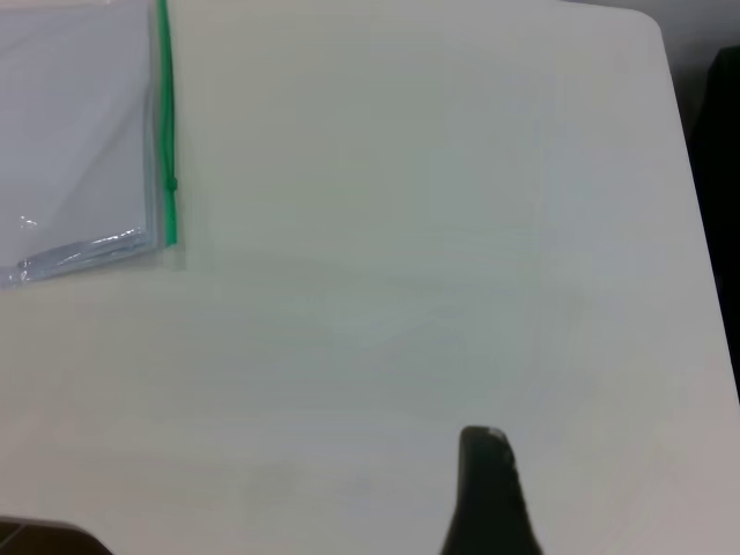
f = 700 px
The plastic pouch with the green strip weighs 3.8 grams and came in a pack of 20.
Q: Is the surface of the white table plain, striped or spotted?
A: Plain
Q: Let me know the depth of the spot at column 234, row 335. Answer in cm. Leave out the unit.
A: 50.6
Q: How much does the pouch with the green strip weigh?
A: 3.8 grams
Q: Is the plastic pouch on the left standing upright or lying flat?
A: It is lying flat on the table.
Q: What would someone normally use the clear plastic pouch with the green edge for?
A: Holding and storing small items
